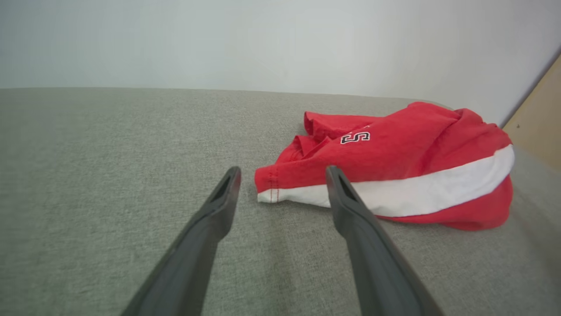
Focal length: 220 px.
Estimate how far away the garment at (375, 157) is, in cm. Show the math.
True span: about 20.6 cm
Opposite edges: (288, 146), (508, 174)
Span in the image = sqrt((508 - 288)^2 + (174 - 146)^2) = 222 px
Depth = focal length * true span / span in the image = 220 * 20.6 / 222 = 20.4 cm
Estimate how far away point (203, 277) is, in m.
0.07
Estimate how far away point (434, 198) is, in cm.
18.2
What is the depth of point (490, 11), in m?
0.64
